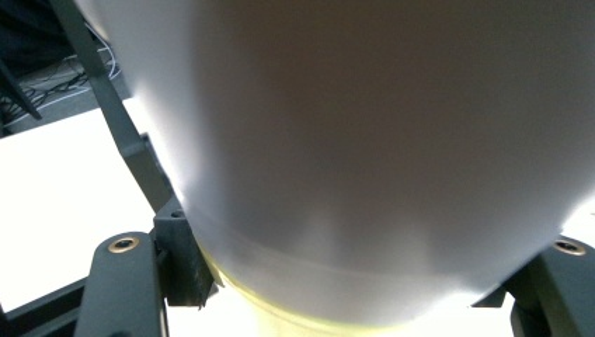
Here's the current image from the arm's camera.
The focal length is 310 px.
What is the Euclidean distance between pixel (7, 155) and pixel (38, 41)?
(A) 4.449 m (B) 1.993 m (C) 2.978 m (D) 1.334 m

B

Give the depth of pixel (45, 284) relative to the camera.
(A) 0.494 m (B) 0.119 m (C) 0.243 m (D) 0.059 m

C

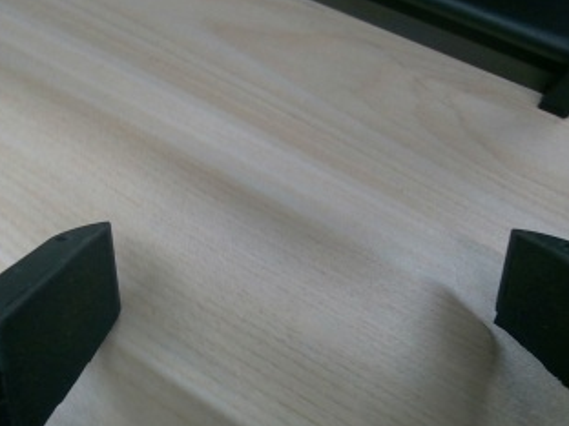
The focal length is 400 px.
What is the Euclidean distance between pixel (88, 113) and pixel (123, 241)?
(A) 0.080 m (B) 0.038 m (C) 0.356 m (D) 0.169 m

A

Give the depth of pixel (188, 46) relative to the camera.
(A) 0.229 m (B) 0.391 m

A

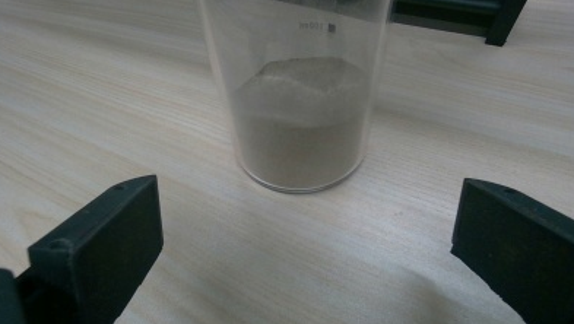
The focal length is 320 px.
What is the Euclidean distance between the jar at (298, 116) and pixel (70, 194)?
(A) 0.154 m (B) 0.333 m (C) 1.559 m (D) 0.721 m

A

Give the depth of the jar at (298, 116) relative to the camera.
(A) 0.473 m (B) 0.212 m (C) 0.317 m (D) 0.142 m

D

